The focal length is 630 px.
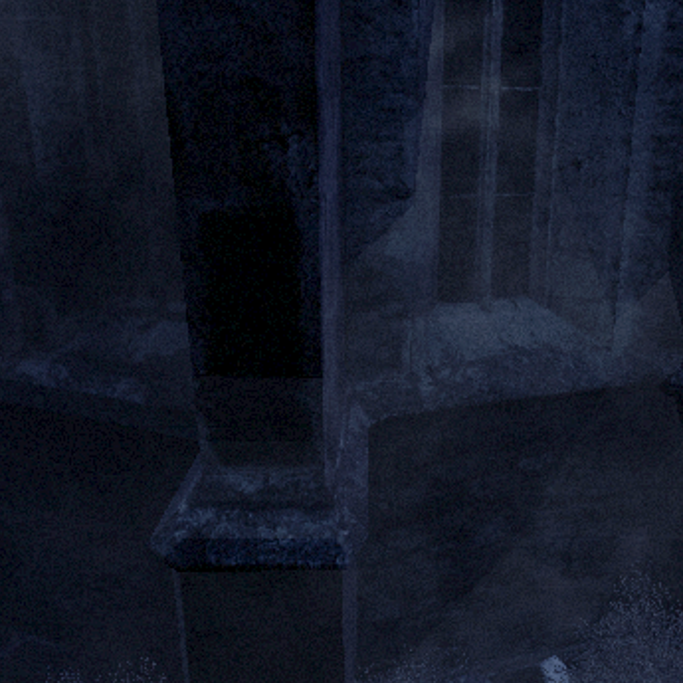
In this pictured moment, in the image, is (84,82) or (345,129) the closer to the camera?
(345,129)

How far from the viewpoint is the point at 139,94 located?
4.11 meters

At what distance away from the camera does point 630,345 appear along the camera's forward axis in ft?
13.4

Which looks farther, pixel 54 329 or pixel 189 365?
pixel 54 329

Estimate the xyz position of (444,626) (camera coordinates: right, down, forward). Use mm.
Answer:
(671, 1846, 4047)

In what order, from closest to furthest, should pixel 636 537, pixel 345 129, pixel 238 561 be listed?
pixel 238 561 → pixel 345 129 → pixel 636 537

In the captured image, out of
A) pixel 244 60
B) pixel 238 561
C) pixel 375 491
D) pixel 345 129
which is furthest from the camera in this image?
pixel 375 491

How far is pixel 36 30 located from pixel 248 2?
2780 mm

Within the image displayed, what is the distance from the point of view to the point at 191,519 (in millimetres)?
2392

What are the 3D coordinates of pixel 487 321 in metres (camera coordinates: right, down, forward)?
(0.98, -0.13, 4.17)

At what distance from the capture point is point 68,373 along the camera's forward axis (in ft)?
14.0

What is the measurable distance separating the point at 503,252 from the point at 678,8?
1680mm

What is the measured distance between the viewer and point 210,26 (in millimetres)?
2045

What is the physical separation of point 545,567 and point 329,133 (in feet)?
10.2

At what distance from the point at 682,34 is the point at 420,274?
2.04m

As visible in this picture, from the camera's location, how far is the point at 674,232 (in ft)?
13.0

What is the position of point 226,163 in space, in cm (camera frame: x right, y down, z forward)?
(-38, -60, 216)

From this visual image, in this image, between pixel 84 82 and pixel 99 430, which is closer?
pixel 99 430

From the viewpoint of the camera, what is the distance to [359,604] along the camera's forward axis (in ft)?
12.6

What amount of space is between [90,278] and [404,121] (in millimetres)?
2502

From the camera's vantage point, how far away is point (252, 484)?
245cm

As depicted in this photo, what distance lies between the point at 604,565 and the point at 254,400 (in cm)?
315

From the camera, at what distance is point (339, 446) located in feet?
9.56
